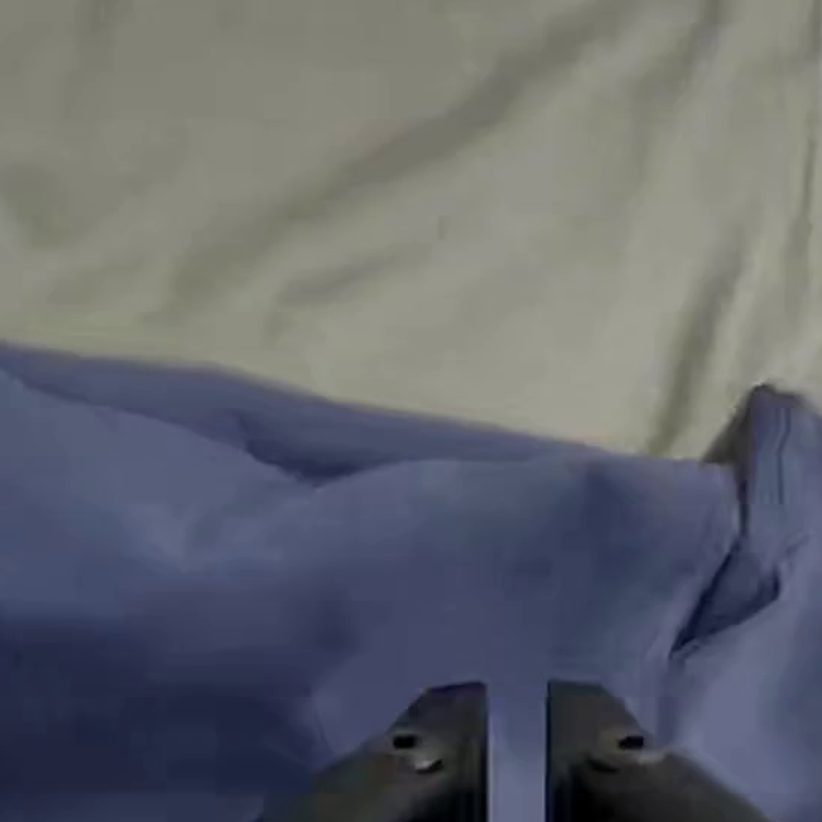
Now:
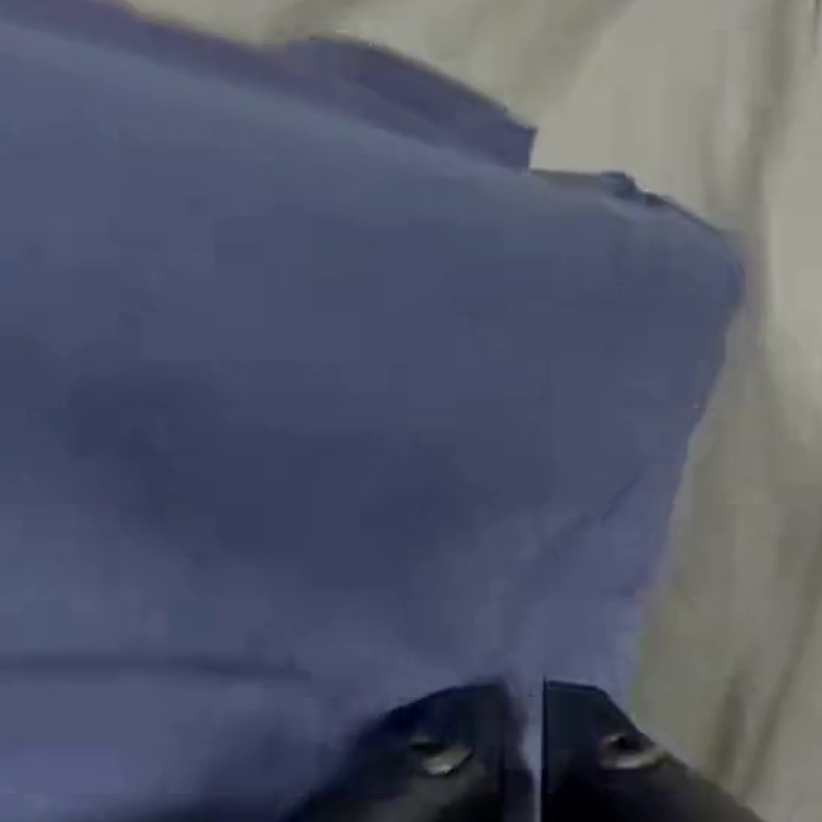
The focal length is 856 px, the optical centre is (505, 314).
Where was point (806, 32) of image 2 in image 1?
out of view
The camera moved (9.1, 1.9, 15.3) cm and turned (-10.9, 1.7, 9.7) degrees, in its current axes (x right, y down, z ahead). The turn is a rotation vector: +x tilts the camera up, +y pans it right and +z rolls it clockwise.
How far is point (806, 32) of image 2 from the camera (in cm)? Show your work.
Same point in image 1: out of view, so can't triangulate
Depth ≈ 23.0 cm
